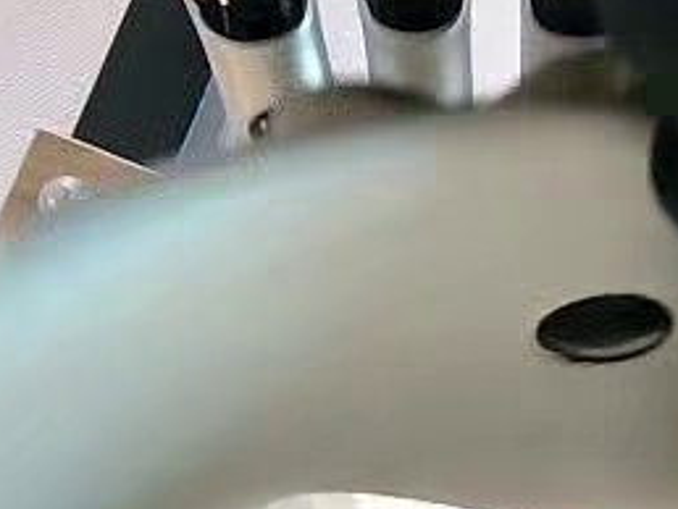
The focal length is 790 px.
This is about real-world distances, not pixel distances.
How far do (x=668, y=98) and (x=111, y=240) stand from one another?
0.218 ft

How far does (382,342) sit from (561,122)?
0.04 meters

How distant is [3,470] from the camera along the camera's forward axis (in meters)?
0.12

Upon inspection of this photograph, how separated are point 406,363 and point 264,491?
0.141 feet

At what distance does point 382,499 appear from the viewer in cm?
13.0

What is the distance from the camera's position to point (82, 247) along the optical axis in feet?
0.34

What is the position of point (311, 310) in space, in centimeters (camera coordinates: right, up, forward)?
(-0.3, -0.7, 9.6)

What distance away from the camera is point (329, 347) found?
0.10 m

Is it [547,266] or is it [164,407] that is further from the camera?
[164,407]

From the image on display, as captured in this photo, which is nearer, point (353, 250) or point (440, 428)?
point (353, 250)

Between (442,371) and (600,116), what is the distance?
0.04 meters

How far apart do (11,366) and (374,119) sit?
5.8 cm

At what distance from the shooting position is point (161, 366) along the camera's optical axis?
0.10m

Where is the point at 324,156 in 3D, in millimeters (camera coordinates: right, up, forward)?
(-1, 11, 90)

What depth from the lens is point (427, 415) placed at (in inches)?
4.41

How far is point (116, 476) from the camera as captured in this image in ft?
0.39

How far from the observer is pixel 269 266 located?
0.09 m

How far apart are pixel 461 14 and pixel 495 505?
0.261ft

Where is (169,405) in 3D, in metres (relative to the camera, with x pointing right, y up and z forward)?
(-0.022, -0.020, 0.108)

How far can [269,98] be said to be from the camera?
0.15m
